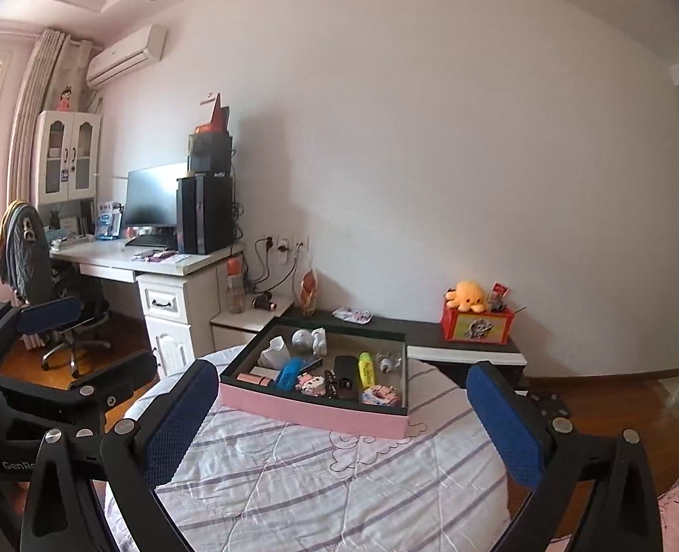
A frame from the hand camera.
Estimate the true distance between the point at (123,430) and the point at (585,204). No need to be exact. Use a full sentence. -> From the point at (123,430) to the point at (585,204) it is 1.9 m.
How far does the camera sit from the point at (538,247)? No need to be exact. Use a full sentence. -> The point at (538,247) lies at roughly 1.3 m from the camera.
Nearer to camera: the point at (336,476), or the point at (585,204)? Use a full sentence. -> Of the point at (336,476) and the point at (585,204), the lower depth value goes to the point at (336,476).
The point at (309,203) is it farther from camera than the point at (123,430)? -> yep
How far would I have to move to get from the point at (583,301) to the point at (538,247) in a straight line? No need to be exact. Use a full sentence. -> A string stretched from the point at (583,301) to the point at (538,247) would measure 0.5 m.
What's the spatial distance between the point at (530,328) and the point at (309,203)? No need to be exact. Use a full sentence. -> A straight line from the point at (530,328) to the point at (309,203) would be 1.4 m long.
